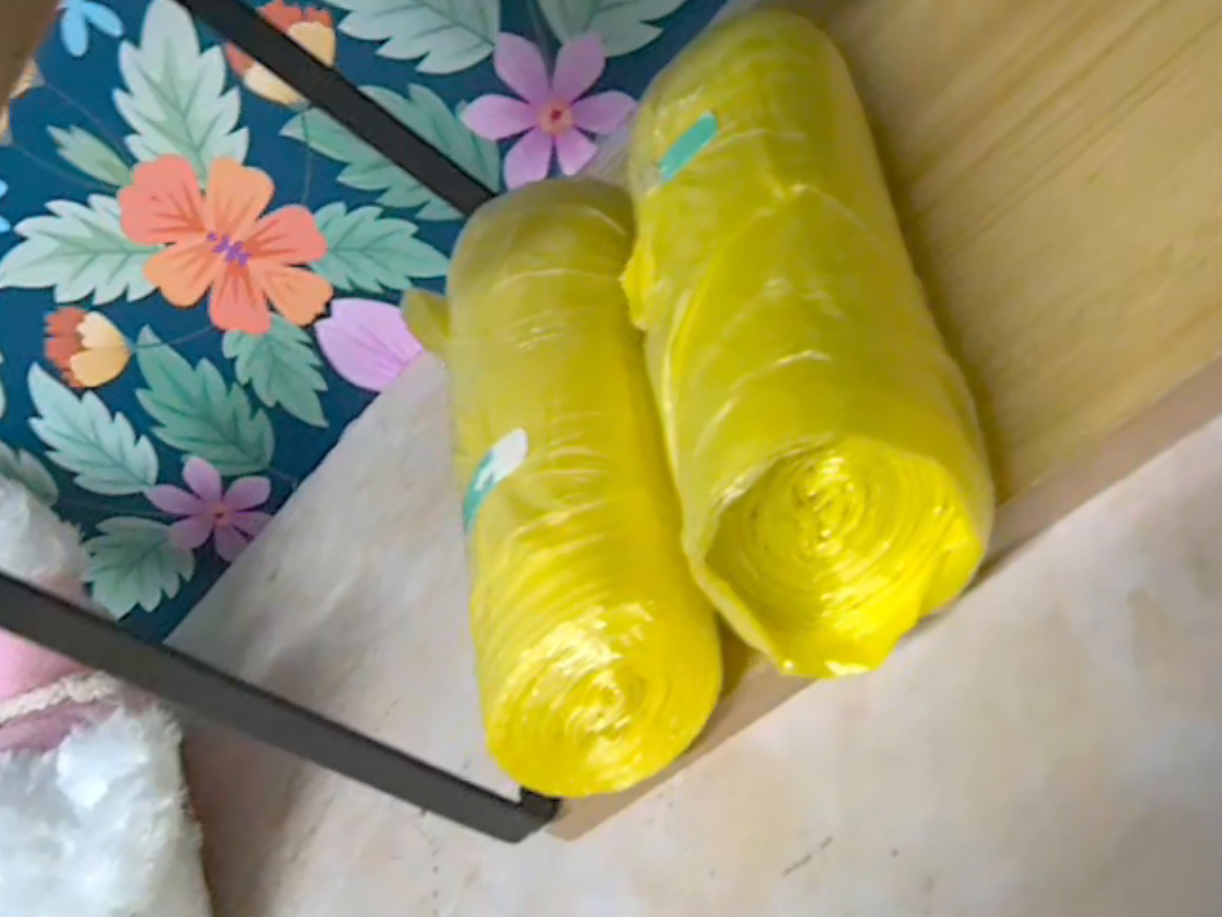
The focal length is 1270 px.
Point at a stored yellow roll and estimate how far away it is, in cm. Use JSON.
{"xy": [593, 626], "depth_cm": 22.5}
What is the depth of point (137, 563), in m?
0.616
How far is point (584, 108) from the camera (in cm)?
46.3
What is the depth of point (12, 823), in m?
0.356
